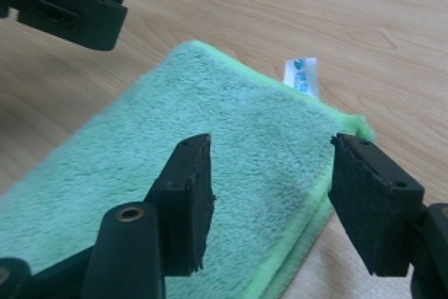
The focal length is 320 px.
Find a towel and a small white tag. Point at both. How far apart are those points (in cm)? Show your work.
Towel: at (200, 95), depth ≈ 17.1 cm
Small white tag: at (300, 67), depth ≈ 16.8 cm
Offset in the image plane ≈ 5.6 cm
Depth offset = 17.1 - 16.8 = 0.3 cm
Distance = √(offset in the image plane² + depth offset²) = √(5.6² + 0.3²) = 5.6 cm
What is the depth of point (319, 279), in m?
0.120
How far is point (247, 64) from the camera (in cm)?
20.0
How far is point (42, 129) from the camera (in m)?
0.188
